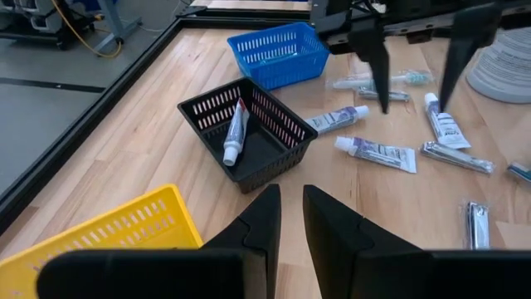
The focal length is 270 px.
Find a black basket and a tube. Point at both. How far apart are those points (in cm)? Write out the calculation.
Black basket: at (279, 135), depth: about 36.4 cm
Tube: at (395, 157), depth: about 33.5 cm
Offset in the image plane: about 14.7 cm
Depth offset = 36.4 - 33.5 = 2.9 cm
Straight-line distance = sqrt(offset in the image plane^2 + depth offset^2) = sqrt(14.7^2 + 2.9^2) = 15.0 cm
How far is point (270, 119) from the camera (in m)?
0.37
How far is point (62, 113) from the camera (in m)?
1.87
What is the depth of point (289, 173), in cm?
33.4
